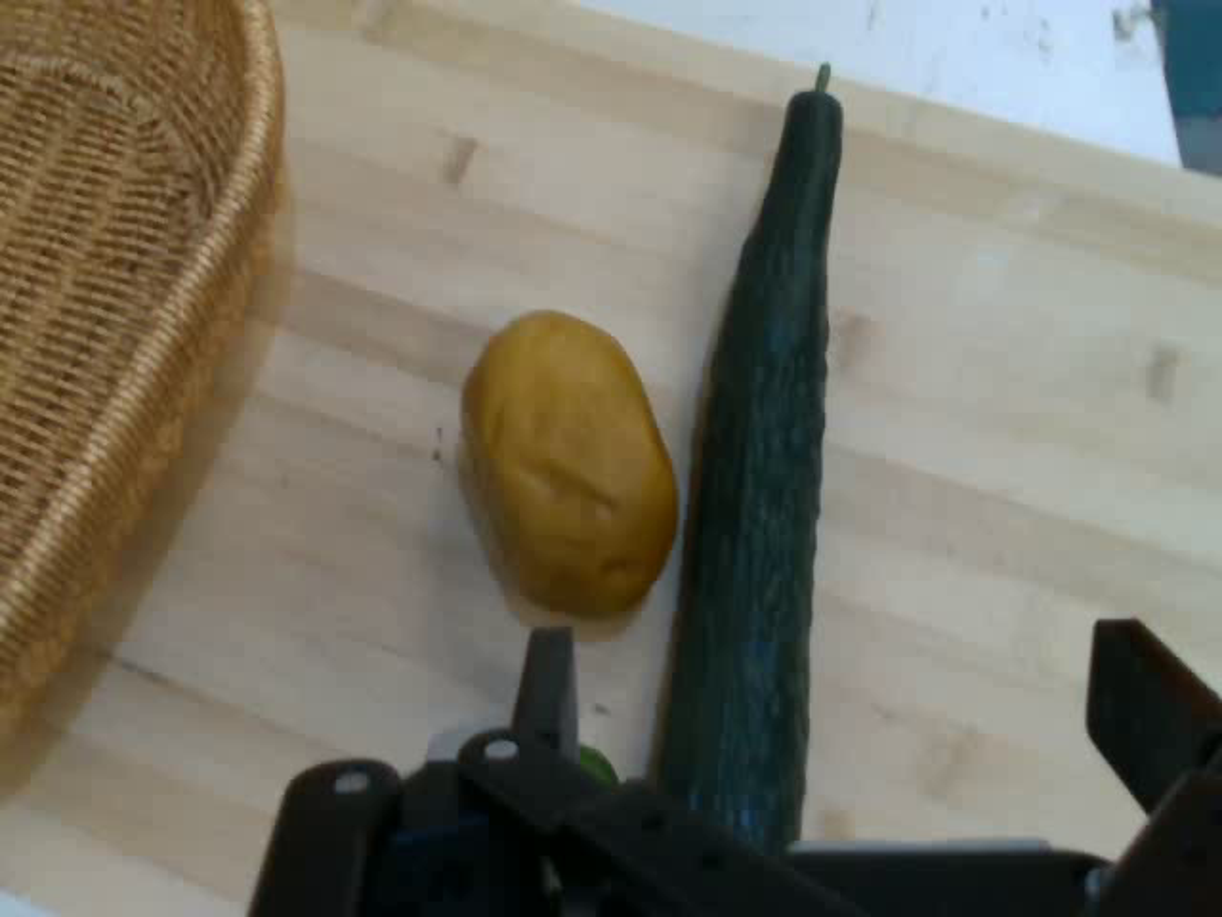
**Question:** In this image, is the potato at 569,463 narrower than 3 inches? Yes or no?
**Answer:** yes

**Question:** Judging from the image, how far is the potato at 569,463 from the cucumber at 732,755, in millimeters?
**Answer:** approx. 87 millimeters

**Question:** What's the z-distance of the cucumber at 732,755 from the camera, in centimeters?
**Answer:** approx. 29.3 centimeters

